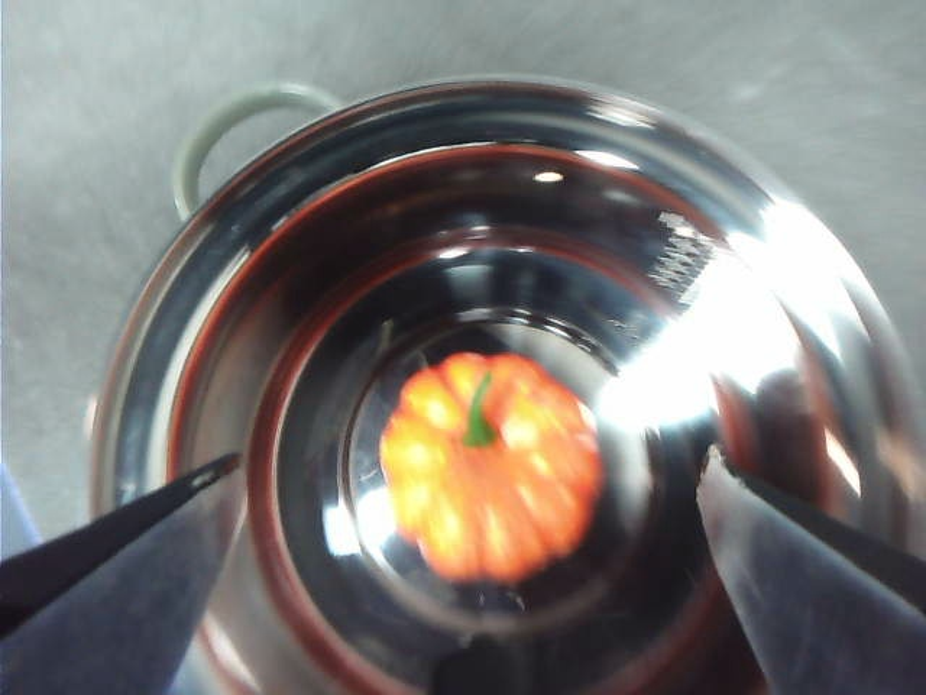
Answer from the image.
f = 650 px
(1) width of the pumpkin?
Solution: 7.1cm
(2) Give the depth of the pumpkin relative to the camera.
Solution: 21.4cm
